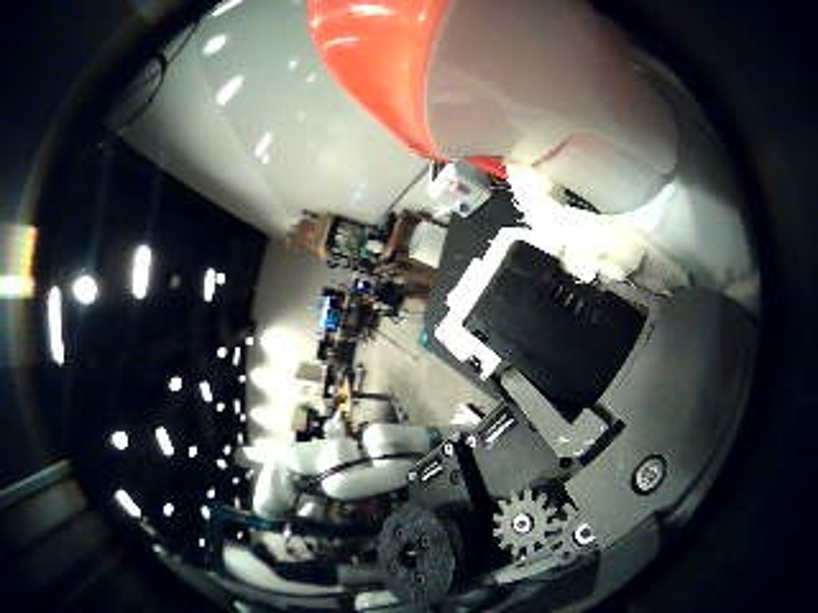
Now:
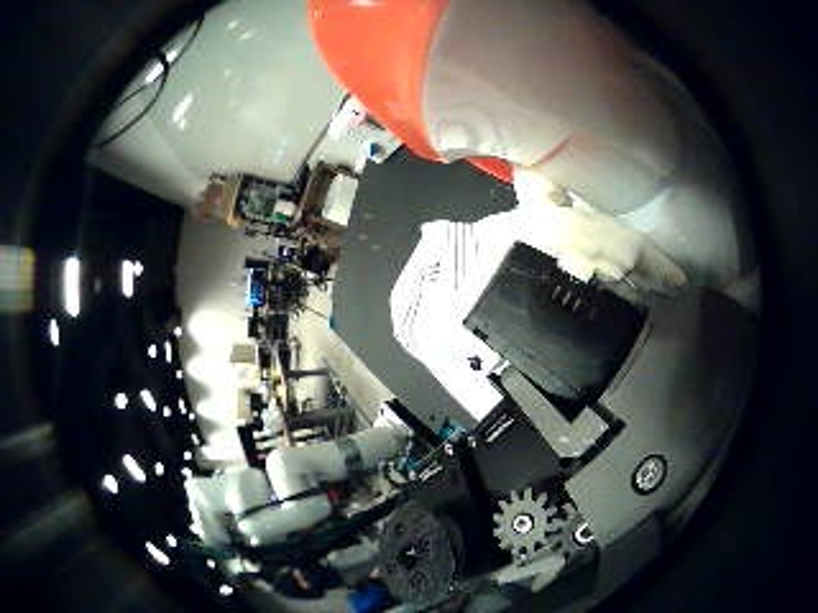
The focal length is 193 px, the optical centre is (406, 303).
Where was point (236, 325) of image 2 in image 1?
[307, 346]
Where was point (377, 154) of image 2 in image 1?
[463, 210]
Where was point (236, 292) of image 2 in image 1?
[313, 316]
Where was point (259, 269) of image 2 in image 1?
[334, 297]
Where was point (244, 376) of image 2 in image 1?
[304, 392]
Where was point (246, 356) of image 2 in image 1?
[311, 375]
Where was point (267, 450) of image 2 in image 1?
hidden
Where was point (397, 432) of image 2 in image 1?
[472, 427]
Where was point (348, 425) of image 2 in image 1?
hidden
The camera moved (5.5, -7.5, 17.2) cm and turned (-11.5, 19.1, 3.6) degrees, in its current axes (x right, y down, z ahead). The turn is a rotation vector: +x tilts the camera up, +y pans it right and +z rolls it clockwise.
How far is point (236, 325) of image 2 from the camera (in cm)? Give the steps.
Match in image 1: (307, 346)
Lens distortion: too large to triangulate
Depth ≈ 432.0 cm
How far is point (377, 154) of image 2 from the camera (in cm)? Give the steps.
Match in image 1: (463, 210)
Lens distortion: too large to triangulate
Depth ≈ 45.8 cm
